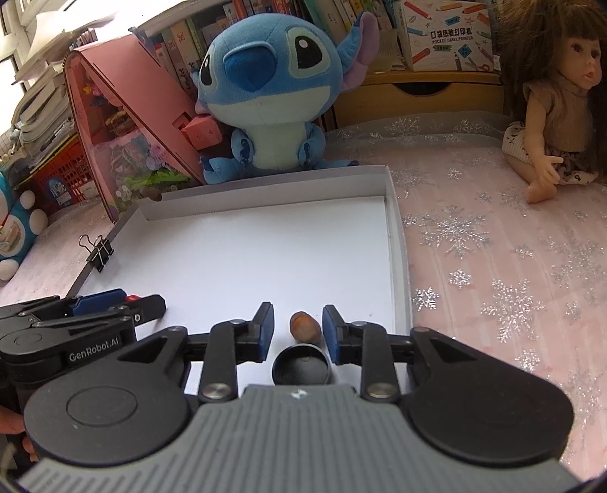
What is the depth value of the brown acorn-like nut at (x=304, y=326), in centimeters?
approx. 16.4 cm
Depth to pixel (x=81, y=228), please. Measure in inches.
approx. 15.0 in
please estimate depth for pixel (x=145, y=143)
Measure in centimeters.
approx. 27.8 cm
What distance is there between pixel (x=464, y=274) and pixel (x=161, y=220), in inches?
approx. 12.7 in
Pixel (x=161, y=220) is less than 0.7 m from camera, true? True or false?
true
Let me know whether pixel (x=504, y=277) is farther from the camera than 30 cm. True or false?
false
